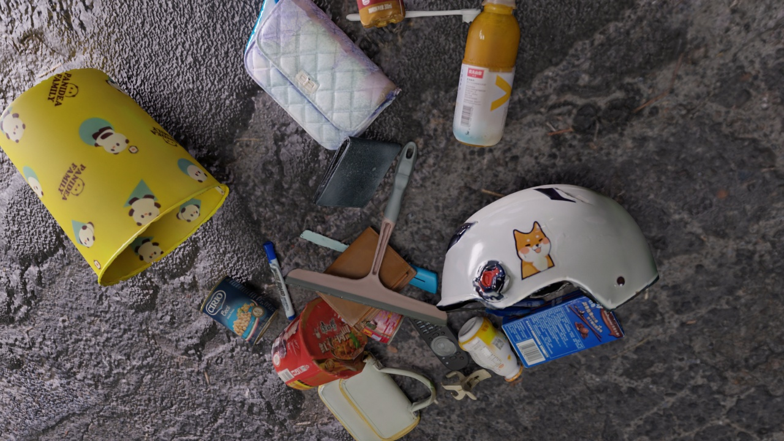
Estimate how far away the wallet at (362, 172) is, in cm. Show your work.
Edges: (315, 203), (400, 146)
True span parallel to the image plane: about 14.8 cm
Span in the image = sqrt((400 - 315)^2 + (203 - 146)^2) = 102 px
Focal length: about 560 px
Distance from the camera = focal length * true span / span in the image = 560 * 14.8 / 102 = 81.3 cm
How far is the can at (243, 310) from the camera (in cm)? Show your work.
Edges: (211, 290), (267, 328)
True span parallel to the image plane: about 11.7 cm
Span in the image = sqrt((267 - 211)^2 + (328 - 290)^2) = 68 px
Distance from the camera = focal length * true span / span in the image = 560 * 11.7 / 68 = 96.4 cm
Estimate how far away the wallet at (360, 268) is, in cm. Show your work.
Edges: (332, 309), (393, 249)
True span parallel to the image plane: about 13.1 cm
Span in the image = sqrt((393 - 332)^2 + (309 - 249)^2) = 86 px
Distance from the camera = focal length * true span / span in the image = 560 * 13.1 / 86 = 85.3 cm
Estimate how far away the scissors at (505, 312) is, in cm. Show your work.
Edges: (448, 312), (545, 300)
True span parallel to the image plane: about 14.4 cm
Span in the image = sqrt((545 - 448)^2 + (312 - 300)^2) = 98 px
Distance from the camera = focal length * true span / span in the image = 560 * 14.4 / 98 = 82.3 cm
